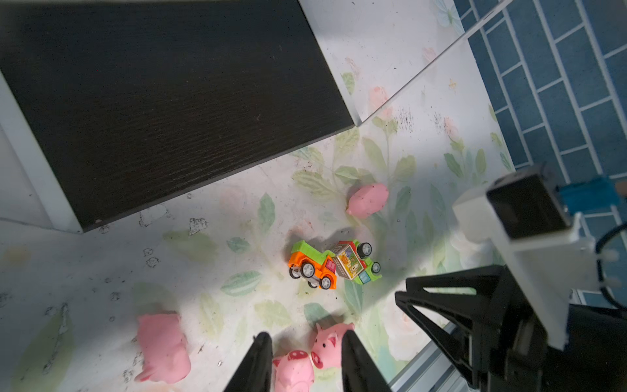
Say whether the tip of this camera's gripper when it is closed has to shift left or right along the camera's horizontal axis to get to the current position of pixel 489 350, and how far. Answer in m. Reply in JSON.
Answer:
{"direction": "right", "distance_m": 0.118}

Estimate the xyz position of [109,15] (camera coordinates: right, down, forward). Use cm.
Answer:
(-15.8, -14.7, 17.6)

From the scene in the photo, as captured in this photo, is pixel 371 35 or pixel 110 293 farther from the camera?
pixel 371 35

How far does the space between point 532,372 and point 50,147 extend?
324 mm

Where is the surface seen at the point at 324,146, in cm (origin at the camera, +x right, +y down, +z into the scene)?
(2.1, -7.0, 25.8)

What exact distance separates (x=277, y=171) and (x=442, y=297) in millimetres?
182

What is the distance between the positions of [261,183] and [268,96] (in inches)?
3.34

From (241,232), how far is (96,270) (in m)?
0.10

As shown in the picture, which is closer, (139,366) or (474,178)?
(139,366)

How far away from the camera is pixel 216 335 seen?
0.604 ft

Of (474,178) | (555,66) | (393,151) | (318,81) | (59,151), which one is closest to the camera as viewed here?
(59,151)

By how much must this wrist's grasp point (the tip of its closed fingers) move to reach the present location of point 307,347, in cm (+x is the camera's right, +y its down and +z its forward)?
(0.2, 7.5, 11.9)

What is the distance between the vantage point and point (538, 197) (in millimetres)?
115

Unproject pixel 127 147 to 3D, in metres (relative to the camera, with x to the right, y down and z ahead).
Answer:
(-0.137, -0.045, 0.168)

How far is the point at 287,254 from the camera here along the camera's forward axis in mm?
220

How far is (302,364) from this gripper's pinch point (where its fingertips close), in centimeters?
11.1

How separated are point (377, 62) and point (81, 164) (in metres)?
0.35

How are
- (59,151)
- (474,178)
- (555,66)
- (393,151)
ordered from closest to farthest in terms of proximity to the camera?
(59,151), (393,151), (474,178), (555,66)

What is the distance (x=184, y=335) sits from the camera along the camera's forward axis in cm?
17.4

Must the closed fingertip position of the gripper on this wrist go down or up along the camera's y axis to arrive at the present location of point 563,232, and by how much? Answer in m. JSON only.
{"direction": "up", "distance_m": 0.040}

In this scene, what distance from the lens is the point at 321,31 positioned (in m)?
0.28

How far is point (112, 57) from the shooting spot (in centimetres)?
17.3

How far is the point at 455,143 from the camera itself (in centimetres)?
37.5

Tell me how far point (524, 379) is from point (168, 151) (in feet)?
0.90

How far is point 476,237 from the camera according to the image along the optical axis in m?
0.14

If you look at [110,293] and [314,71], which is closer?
[110,293]

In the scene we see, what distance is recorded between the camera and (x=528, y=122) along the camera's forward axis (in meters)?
0.46
